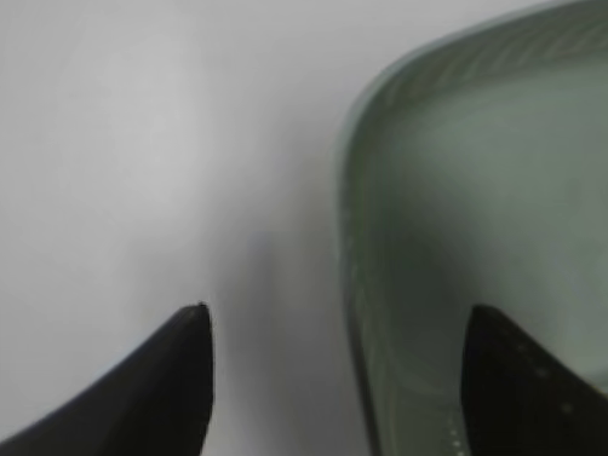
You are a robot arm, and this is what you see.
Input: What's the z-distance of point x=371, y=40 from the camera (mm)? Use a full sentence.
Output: The depth of point x=371, y=40 is 217 mm.
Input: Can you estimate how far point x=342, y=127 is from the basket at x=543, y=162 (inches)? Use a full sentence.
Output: The vector from the basket at x=543, y=162 to point x=342, y=127 has a length of 3.1 in.
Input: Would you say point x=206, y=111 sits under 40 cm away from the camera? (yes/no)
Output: Yes.
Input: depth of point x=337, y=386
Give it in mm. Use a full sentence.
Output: The z-distance from the camera to point x=337, y=386 is 232 mm.
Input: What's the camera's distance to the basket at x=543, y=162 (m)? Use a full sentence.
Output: In this image, the depth of the basket at x=543, y=162 is roughly 0.223 m.
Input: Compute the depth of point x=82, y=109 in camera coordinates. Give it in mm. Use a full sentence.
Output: The depth of point x=82, y=109 is 212 mm.
